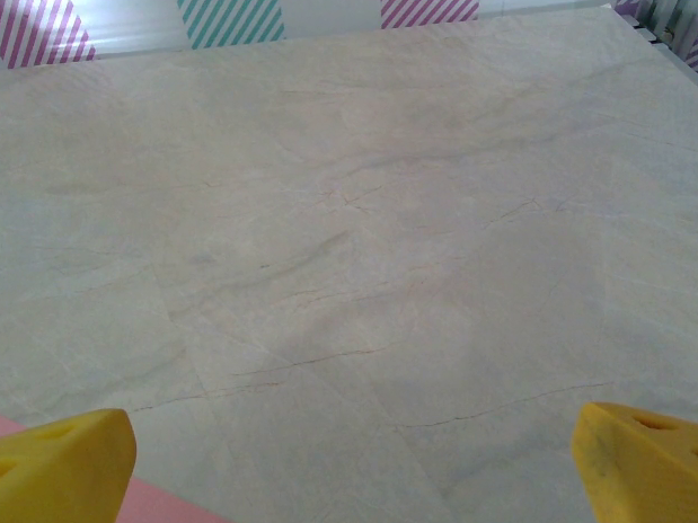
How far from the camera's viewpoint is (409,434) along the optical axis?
6.33 inches

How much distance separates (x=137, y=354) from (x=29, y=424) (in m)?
0.05

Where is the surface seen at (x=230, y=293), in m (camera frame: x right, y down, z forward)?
(-0.056, 0.015, 0.207)

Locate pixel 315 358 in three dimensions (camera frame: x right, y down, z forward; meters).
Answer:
(-0.014, 0.040, 0.183)

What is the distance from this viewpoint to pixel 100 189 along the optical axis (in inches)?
10.34

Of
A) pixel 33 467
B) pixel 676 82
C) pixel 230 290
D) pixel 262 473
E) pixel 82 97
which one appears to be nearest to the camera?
pixel 33 467

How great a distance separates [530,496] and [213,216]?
7.66 inches

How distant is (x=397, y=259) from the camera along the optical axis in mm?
215

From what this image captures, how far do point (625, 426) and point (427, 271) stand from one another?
5.28 inches

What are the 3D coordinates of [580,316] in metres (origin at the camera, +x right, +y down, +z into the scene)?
(0.098, 0.023, 0.188)

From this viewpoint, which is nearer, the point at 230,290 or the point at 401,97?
the point at 230,290

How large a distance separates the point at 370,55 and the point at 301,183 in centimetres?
16.2

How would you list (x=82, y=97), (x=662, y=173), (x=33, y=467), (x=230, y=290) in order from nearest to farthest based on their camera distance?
1. (x=33, y=467)
2. (x=230, y=290)
3. (x=662, y=173)
4. (x=82, y=97)

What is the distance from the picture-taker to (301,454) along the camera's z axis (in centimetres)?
15.8

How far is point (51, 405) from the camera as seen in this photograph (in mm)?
176

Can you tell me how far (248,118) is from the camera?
0.30 meters

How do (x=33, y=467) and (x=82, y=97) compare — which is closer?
(x=33, y=467)

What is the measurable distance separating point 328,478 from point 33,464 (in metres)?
0.10

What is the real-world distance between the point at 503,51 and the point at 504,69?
28 mm

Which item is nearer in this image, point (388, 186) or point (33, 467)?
point (33, 467)

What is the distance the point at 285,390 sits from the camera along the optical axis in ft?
0.57

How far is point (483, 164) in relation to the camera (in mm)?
257

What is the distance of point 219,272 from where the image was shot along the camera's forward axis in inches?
8.53
